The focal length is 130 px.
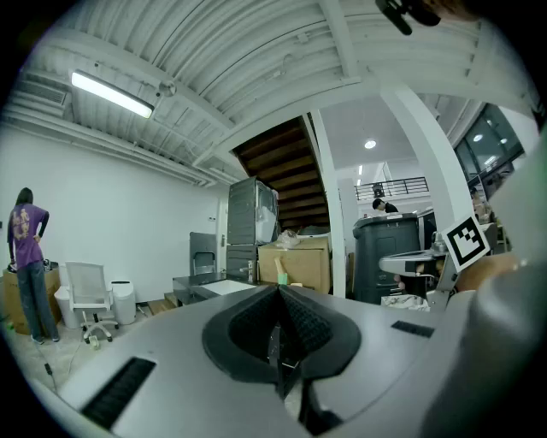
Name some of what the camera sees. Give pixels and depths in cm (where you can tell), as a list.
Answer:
- brown stair underside [274, 163]: 212.8 cm
- white ribbed ceiling [213, 52]
- lit tube light [110, 95]

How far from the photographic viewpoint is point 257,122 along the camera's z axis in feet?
4.640

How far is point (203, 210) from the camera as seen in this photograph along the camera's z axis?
9.083 ft

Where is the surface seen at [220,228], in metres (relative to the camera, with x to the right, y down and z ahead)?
(-1.348, 0.197, 3.053)

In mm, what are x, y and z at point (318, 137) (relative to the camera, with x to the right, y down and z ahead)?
(442, -861, 1155)

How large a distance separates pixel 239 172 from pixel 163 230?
1.952 metres

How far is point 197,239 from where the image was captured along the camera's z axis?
7.897 feet

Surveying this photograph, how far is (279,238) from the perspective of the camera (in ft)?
4.868

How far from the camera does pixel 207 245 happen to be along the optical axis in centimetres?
257.7

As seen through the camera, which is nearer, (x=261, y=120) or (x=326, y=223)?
(x=261, y=120)

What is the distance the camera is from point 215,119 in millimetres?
1330

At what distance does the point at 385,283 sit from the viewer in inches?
29.96

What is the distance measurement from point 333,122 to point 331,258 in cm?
366.8

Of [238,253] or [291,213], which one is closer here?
[238,253]

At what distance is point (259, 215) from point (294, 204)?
1254mm

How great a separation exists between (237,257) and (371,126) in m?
4.715

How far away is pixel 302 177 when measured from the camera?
2.128m

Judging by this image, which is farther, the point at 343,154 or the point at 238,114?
the point at 343,154
